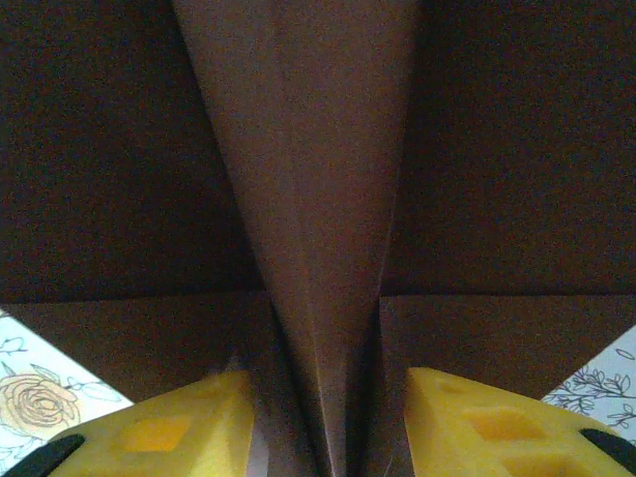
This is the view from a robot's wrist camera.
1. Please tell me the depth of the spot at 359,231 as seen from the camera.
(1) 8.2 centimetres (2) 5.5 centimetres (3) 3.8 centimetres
1
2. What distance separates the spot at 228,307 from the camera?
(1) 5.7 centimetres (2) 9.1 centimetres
2
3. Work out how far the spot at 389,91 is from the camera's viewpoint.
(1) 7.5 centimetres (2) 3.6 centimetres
1
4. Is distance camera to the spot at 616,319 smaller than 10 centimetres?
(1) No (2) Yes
2
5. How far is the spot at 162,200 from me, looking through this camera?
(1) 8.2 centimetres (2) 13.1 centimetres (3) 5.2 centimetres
1
